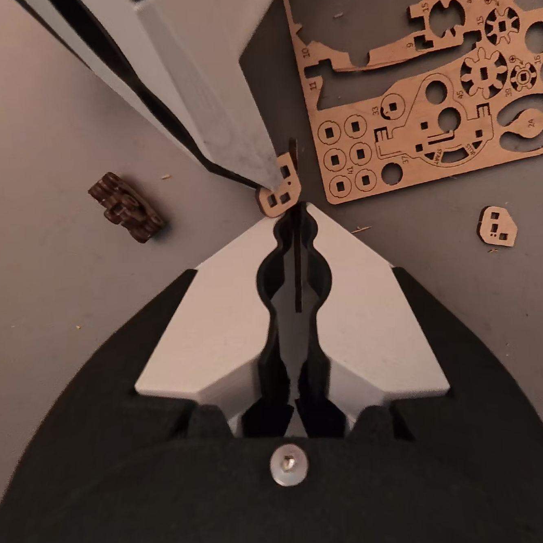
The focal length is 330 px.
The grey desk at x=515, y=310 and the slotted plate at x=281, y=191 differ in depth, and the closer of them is the slotted plate.
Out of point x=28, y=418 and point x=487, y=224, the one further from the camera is point x=28, y=418.
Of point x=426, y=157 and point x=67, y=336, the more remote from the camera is point x=67, y=336.
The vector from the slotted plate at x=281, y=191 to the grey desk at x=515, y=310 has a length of one hundred forty-three millimetres.
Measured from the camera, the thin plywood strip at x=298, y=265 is one hundred fifty-five millimetres away.
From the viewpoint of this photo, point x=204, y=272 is ninety-seven millimetres away.
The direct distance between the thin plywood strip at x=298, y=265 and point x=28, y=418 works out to one hundred fifty-four millimetres.
